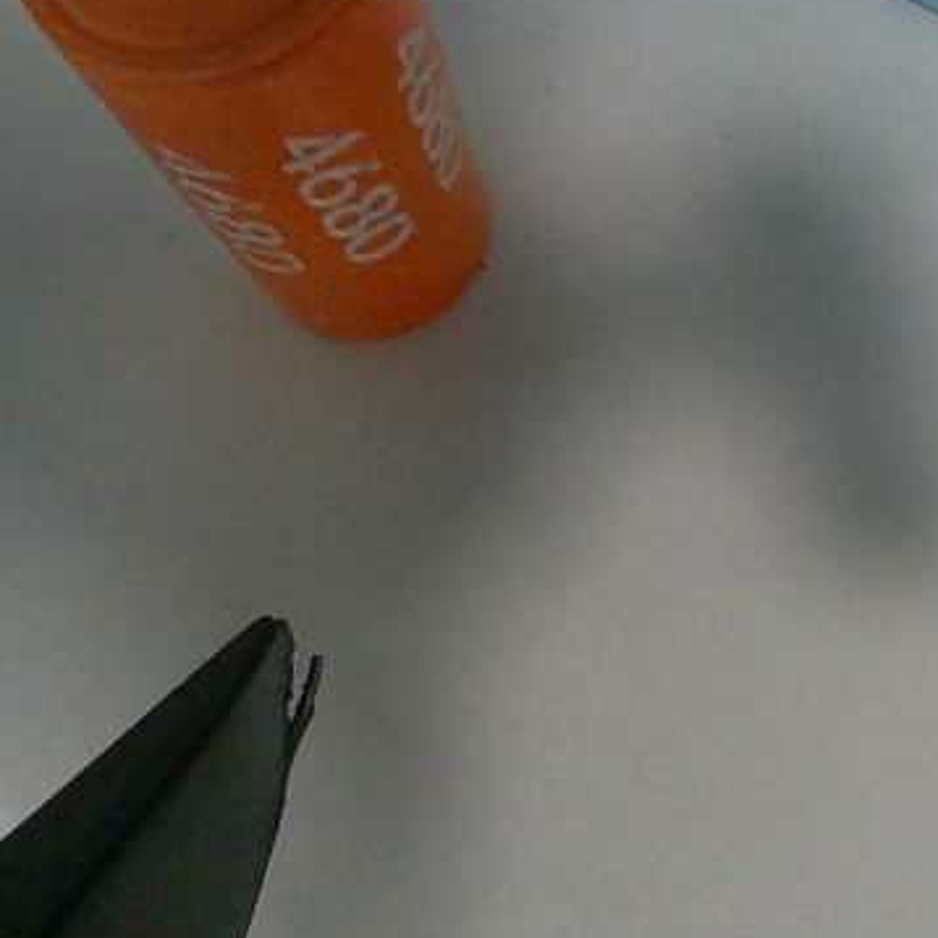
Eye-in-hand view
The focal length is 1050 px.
the cylinder distance along gripper axis (centimetres): 5
the cylinder above/below tool axis (wrist cam) (centimetres; positive means up): +4
sideways move to the cylinder (centimetres; positive means left): +5
